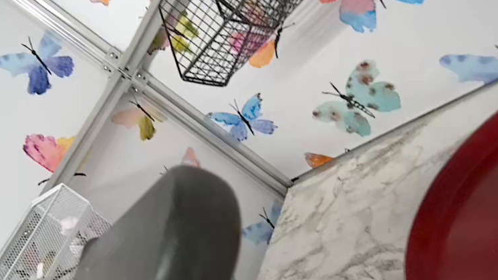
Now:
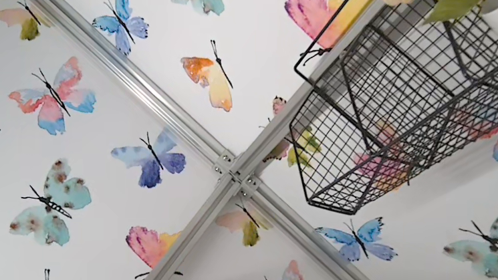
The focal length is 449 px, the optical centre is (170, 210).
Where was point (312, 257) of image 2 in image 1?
[206, 142]
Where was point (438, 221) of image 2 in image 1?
[305, 88]
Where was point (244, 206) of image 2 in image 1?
[138, 102]
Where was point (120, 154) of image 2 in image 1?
[3, 63]
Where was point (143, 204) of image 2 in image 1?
[35, 111]
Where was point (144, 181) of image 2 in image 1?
[33, 88]
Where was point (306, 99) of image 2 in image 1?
out of view
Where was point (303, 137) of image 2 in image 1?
[180, 23]
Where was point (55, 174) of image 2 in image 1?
out of view
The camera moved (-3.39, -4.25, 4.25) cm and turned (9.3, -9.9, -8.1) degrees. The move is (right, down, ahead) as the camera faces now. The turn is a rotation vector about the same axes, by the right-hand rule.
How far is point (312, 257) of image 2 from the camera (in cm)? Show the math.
In image 1: (206, 142)
Lens distortion: small, but non-square pixels can throw off triangulation
Estimated depth: about 86.1 cm
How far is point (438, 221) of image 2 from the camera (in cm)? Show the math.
In image 1: (305, 88)
Lens distortion: small, but non-square pixels can throw off triangulation
Estimated depth: about 65.8 cm
